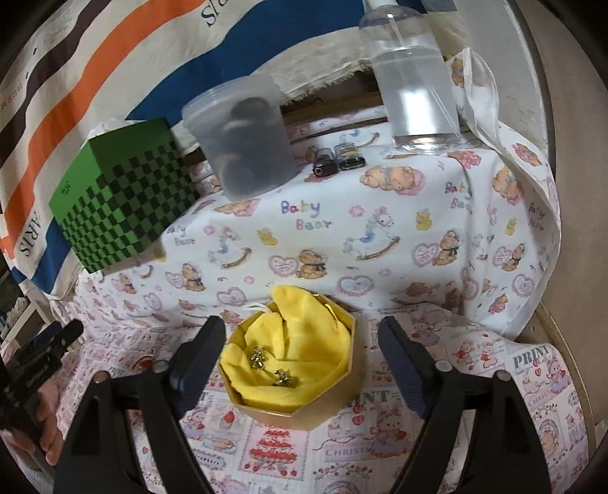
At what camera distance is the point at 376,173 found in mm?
159

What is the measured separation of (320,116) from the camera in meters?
0.241

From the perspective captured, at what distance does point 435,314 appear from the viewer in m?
0.204

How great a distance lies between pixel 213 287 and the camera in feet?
0.781

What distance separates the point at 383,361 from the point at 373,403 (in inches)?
1.67

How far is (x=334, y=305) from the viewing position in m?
0.199

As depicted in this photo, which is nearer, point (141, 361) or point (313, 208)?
point (313, 208)

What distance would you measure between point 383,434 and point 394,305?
13.7 cm

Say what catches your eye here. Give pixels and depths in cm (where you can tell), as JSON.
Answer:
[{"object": "spray bottle", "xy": [414, 80], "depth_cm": 14.5}, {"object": "octagonal gold box", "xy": [300, 403], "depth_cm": 13.9}, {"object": "clear tub", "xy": [243, 141]}]

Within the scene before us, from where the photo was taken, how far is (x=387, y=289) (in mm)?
216

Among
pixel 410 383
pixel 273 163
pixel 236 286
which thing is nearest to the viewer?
pixel 410 383

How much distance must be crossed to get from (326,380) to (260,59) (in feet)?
0.989

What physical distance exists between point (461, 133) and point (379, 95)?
135 millimetres

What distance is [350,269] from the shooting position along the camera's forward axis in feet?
0.676

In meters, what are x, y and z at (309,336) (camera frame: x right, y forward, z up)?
(0.006, 0.202, -0.072)

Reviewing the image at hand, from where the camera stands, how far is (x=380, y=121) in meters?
0.228

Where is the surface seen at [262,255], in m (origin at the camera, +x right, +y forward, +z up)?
(-0.037, 0.214, 0.001)

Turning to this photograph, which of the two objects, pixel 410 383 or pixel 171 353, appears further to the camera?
pixel 171 353
